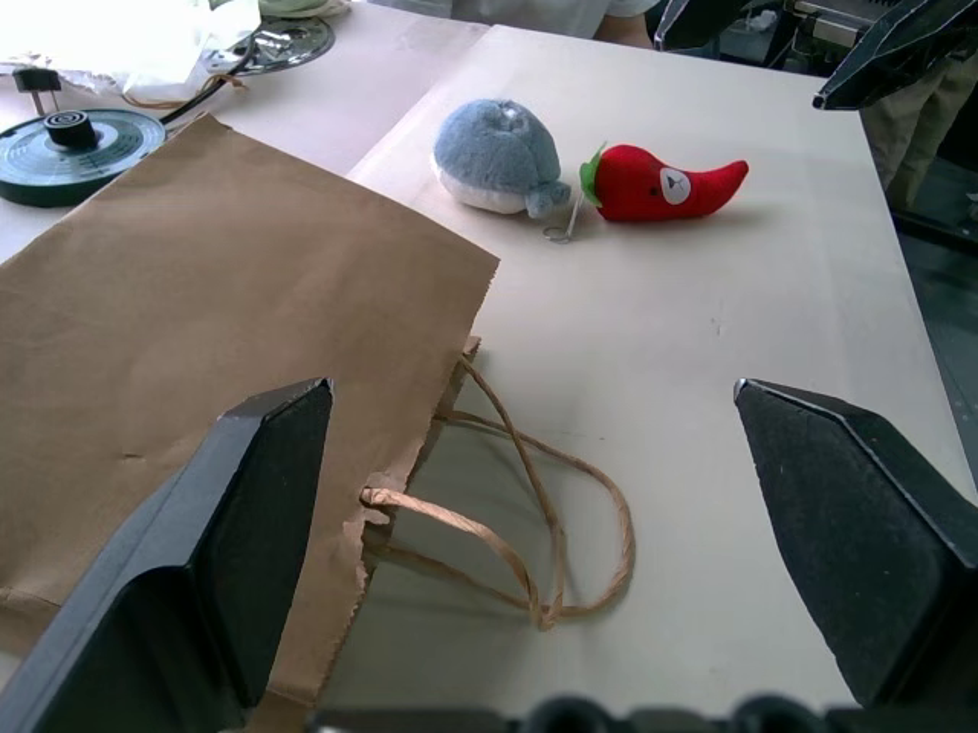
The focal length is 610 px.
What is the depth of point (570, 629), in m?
0.217
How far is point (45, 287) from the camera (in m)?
0.198
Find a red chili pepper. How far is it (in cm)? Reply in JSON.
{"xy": [665, 184], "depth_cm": 37.8}
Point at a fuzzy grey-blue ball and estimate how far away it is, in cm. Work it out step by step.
Position in the image: (492, 153)
Endpoints: (436, 139), (562, 172)
Apparent size = sqrt((562 - 436)^2 + (172 - 139)^2) = 130 px
Physical size ≈ 8.1 cm
Distance from the camera = focal length * physical size / apparent size = 610 * 8.1 / 130 = 38.0 cm
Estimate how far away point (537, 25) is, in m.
0.796
